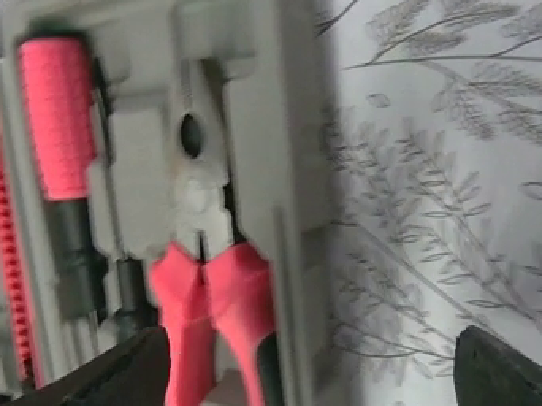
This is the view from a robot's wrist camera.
What is the distance between the camera and the surface at [395, 94]? No need to be exact.
Somewhere near 16 cm.
Depth-wise, which is further back, the surface at [154, 113] or the surface at [162, 405]?
I think the surface at [154, 113].
Please tell me the depth of the surface at [271, 327] as seen from the camera. No need to be exact.
I'd say 17 cm.
Estimate the camera's range to the surface at [127, 202]. No need to be exact.
The surface at [127, 202] sits about 20 cm away.
